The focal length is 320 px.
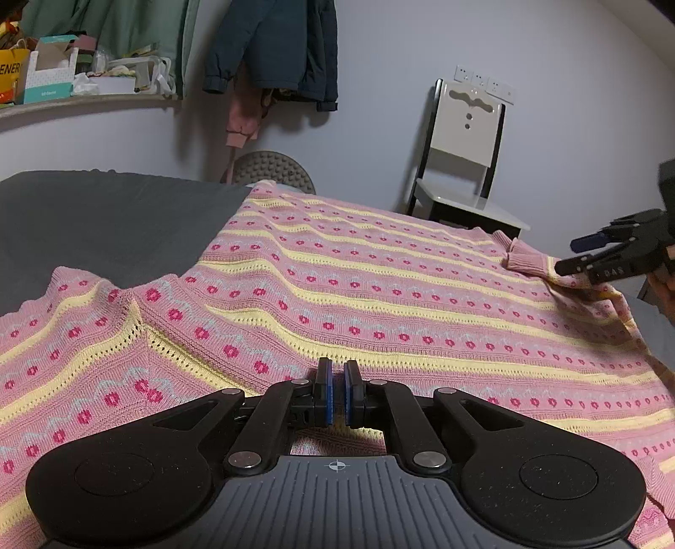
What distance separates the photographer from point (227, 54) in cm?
74.2

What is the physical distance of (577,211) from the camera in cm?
140.8

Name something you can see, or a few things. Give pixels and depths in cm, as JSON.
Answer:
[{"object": "ribbed pink cuff", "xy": [525, 260], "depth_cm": 33.7}, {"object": "dark grey bed cover", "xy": [106, 216], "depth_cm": 25.7}]

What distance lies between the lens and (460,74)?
1.16 m

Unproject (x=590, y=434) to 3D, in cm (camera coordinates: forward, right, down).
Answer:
(13.8, 15.9, 8.8)

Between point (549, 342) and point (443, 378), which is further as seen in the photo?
point (549, 342)

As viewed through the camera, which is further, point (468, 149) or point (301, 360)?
point (468, 149)

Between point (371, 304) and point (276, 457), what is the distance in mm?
160

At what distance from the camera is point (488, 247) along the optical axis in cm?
37.9

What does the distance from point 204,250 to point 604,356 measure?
0.37 metres

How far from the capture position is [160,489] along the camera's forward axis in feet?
0.15

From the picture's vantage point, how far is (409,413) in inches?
3.29

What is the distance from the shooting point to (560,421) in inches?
5.79

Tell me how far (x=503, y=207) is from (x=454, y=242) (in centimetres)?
135.5

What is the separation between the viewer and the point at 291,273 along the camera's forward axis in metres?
0.23

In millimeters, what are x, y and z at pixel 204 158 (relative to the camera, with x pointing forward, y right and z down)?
(1329, -644, -653)

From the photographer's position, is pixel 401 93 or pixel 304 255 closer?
pixel 304 255

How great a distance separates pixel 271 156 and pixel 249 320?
4.677 ft
